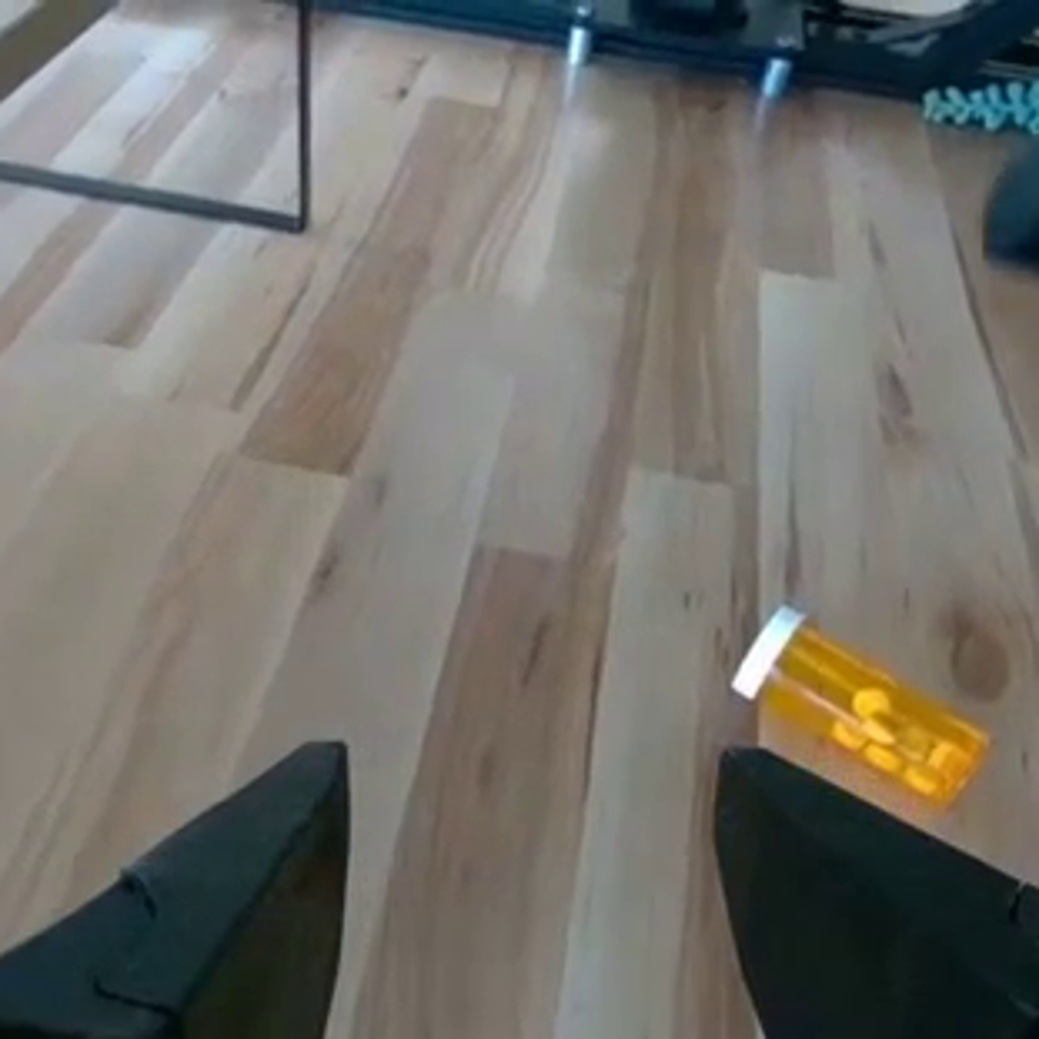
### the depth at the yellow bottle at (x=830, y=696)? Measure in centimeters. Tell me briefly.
The distance from the camera to the yellow bottle at (x=830, y=696) is 29.2 centimetres.

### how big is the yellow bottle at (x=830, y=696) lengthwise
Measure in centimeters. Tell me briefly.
Along its longest axis, the yellow bottle at (x=830, y=696) measures 6.4 centimetres.

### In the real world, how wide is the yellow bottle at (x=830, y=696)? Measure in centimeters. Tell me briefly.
The span of the yellow bottle at (x=830, y=696) from edge to edge is 2.4 centimetres.

